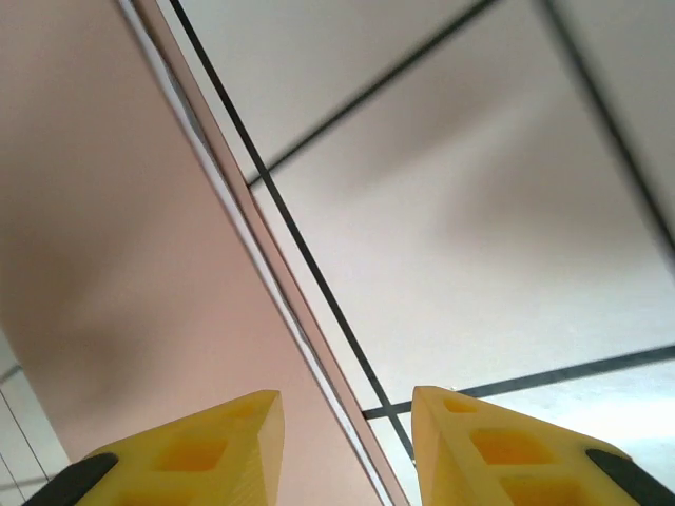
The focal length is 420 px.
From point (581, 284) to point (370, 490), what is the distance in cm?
12.0

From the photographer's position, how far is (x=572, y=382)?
119 millimetres

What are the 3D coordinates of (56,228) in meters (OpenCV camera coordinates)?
(-0.166, -0.017, 0.244)

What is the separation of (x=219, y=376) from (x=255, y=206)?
0.302 feet

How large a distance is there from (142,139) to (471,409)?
174 millimetres

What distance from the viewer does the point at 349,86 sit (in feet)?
0.421

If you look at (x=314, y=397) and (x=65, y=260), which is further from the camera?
(x=65, y=260)

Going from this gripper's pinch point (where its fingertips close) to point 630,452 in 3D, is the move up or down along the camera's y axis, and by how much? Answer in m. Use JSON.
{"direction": "down", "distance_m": 0.021}

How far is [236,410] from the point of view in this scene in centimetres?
7.8

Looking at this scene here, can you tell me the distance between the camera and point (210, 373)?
0.206 m

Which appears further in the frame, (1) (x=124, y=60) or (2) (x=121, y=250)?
(2) (x=121, y=250)

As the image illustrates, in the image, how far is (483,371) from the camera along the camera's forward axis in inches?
5.19

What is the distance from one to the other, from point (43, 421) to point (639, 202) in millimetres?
432

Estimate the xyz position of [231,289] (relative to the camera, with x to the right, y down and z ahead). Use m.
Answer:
(-0.046, 0.014, 0.181)

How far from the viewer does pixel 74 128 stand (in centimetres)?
20.8

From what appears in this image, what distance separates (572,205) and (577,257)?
0.014 metres

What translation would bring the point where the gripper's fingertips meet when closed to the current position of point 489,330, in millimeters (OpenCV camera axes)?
(45, -12, 34)

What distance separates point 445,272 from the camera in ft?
0.423

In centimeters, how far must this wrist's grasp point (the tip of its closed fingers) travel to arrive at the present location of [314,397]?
8.4

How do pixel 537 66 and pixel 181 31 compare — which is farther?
pixel 181 31

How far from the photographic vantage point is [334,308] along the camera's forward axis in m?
0.155

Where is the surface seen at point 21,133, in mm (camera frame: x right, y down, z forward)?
(-180, -71, 235)

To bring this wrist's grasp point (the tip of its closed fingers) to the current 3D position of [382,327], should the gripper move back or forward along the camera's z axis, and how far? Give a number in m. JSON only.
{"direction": "forward", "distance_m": 0.054}

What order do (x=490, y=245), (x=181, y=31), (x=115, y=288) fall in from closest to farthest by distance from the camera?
1. (x=490, y=245)
2. (x=181, y=31)
3. (x=115, y=288)

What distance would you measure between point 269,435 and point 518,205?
0.281 feet

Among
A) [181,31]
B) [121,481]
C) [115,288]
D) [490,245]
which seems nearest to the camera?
[121,481]

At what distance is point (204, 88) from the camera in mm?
158
